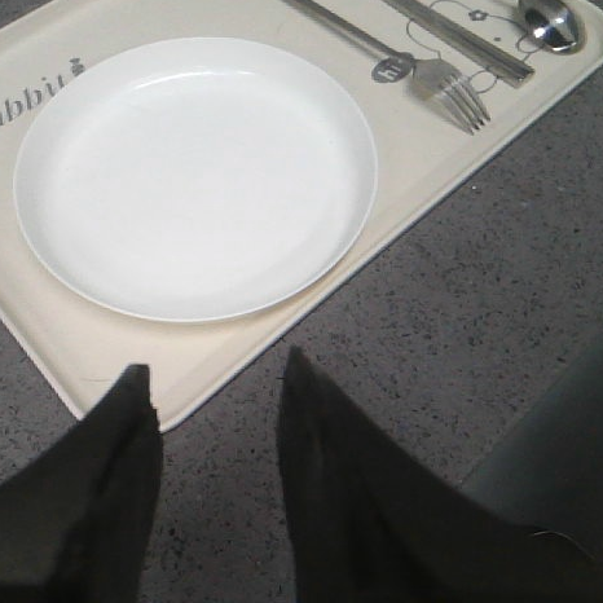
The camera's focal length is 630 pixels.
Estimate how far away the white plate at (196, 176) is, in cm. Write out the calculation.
True span ≈ 18.2 cm
Opposite edges: (14, 179), (375, 179)
Span in pixels = 375 - 14 = 361 px
Depth = focal length × true span / span in pixels = 630 × 18.2 / 361 = 31.8 cm
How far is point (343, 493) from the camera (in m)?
0.085
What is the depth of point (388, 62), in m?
0.381
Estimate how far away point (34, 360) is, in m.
0.285
